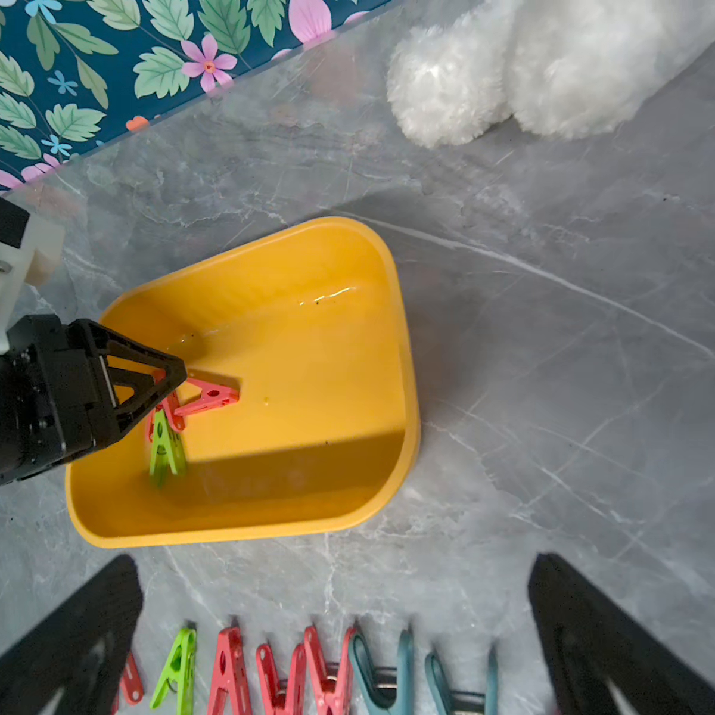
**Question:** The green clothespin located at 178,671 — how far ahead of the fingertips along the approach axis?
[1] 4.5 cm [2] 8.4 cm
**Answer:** 2

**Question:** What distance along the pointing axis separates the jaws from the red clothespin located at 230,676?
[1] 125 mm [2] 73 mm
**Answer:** 2

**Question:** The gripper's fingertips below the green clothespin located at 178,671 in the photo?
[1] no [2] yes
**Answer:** 1

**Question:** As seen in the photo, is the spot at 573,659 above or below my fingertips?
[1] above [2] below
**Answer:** 2

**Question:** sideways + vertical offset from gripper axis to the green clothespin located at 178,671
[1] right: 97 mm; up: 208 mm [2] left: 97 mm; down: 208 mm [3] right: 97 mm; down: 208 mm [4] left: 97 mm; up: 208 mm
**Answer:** 2

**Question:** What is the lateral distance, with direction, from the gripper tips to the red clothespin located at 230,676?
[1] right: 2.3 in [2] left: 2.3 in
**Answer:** 2

